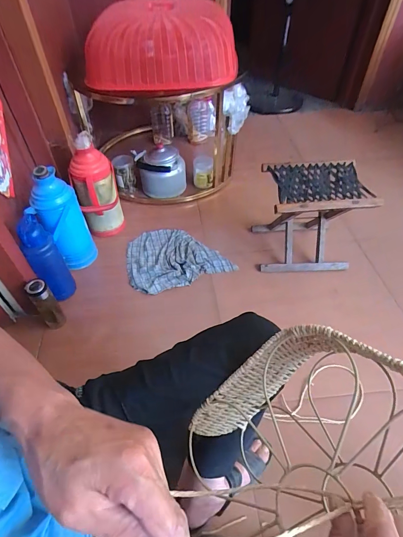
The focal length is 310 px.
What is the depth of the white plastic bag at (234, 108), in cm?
125.9
